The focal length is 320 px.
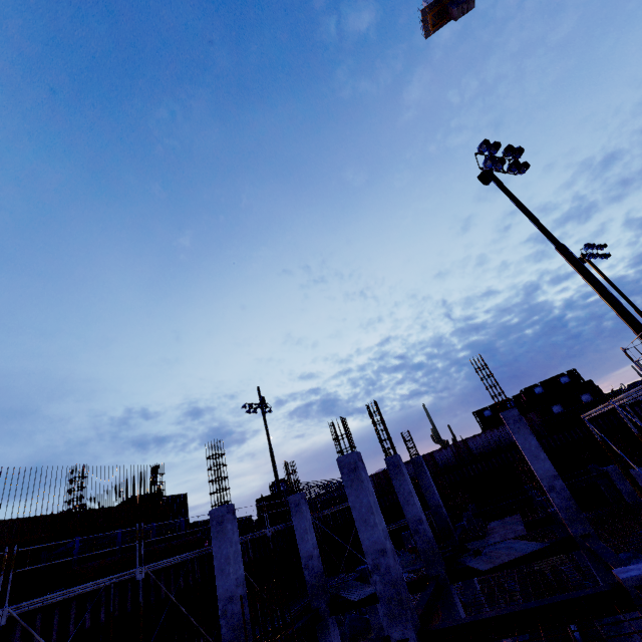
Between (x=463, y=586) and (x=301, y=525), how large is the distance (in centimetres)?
818

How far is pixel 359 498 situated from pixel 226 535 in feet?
15.6

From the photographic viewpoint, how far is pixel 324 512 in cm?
2331

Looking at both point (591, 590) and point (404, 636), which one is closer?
point (591, 590)

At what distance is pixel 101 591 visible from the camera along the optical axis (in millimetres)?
11617

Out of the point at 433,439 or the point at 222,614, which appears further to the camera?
the point at 433,439

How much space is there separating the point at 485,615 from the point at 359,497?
3535mm

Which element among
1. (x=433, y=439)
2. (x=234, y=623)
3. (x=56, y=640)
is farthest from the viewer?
(x=433, y=439)

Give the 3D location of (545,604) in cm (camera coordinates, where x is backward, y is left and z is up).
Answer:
(-667, -466, -589)

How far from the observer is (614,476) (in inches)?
829

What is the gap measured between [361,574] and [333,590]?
2689mm

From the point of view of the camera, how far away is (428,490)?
664 inches

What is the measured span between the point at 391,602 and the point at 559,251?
1362cm

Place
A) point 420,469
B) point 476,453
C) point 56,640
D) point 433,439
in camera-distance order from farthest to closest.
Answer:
1. point 433,439
2. point 476,453
3. point 420,469
4. point 56,640

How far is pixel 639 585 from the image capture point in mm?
6113

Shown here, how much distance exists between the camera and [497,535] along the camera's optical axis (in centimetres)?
1405

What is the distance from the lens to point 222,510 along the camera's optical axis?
10.7 metres

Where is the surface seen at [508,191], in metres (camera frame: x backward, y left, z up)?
(-14.95, -8.71, 6.05)

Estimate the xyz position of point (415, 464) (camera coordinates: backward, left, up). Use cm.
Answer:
(-1755, -518, -787)

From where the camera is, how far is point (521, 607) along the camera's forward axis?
22.7ft

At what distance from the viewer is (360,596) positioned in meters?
12.2

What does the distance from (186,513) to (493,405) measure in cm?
3623

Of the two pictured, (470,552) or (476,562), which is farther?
(470,552)
